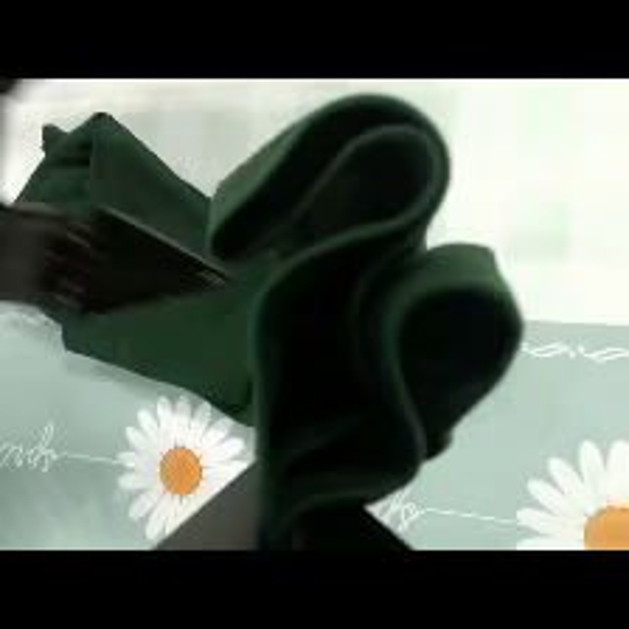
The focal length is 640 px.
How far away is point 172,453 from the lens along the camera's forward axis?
1.689 ft

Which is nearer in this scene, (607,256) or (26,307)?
(607,256)

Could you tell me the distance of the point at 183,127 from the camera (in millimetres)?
524

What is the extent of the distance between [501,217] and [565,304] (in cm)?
7.2

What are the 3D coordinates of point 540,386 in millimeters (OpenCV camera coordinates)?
(177, 24, 426)

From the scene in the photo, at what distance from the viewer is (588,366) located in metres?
0.42

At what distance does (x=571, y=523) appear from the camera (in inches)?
16.48

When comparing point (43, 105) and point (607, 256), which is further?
point (43, 105)

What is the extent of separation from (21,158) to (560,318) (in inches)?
18.66

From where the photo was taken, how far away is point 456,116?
0.45 m

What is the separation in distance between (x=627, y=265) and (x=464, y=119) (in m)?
0.14

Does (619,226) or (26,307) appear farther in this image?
(26,307)

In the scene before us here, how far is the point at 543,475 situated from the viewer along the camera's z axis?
1.396 ft

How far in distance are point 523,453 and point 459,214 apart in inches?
6.63

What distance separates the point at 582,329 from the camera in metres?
0.42

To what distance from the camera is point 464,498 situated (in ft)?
1.46

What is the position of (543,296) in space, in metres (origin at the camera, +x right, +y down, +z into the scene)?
(0.179, -0.035, 0.427)

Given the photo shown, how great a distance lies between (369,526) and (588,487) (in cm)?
33.0

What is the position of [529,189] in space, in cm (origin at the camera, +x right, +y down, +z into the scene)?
(17.1, -10.7, 43.1)

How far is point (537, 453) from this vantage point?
16.80 inches

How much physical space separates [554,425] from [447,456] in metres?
0.07
